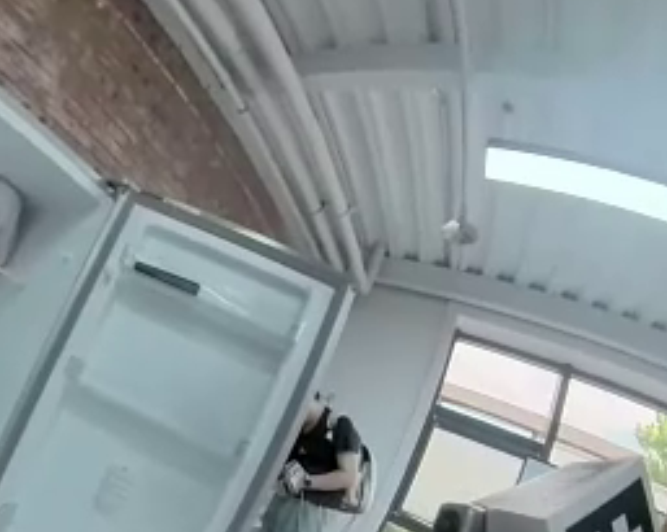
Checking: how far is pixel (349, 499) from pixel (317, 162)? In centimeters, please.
Approx. 174cm
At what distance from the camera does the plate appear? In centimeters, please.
Plate not visible
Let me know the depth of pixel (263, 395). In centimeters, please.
Approx. 69cm
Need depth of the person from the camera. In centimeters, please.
Approx. 179cm
